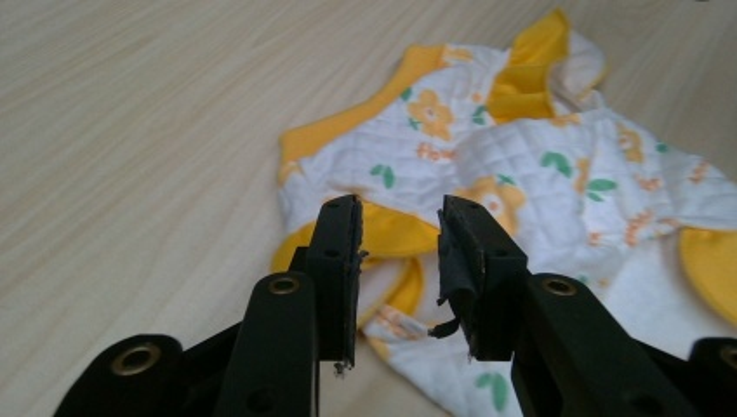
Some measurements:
Depth comparison between pixel (442,341) and pixel (464,66): which is farther?
=> pixel (464,66)
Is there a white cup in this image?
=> no
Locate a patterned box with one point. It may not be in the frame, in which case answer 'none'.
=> none
What's the distance from my viewpoint to pixel (287,39) (centimetres)? No need to be exact. Digits only.
=> 25
Do you have the garment in sight?
=> yes
